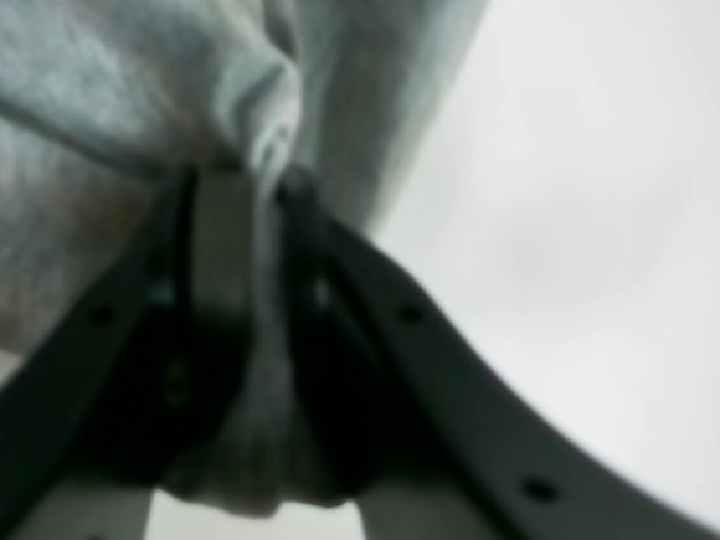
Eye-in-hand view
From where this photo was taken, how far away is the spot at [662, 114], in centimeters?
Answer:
Around 20.8 centimeters
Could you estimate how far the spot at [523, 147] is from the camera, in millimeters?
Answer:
Around 195 millimeters
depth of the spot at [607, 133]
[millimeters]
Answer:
Around 203 millimeters
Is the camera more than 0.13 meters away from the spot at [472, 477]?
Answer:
No
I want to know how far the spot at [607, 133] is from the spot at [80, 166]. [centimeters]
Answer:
Around 14.8 centimeters
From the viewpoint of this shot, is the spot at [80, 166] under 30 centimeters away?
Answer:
Yes
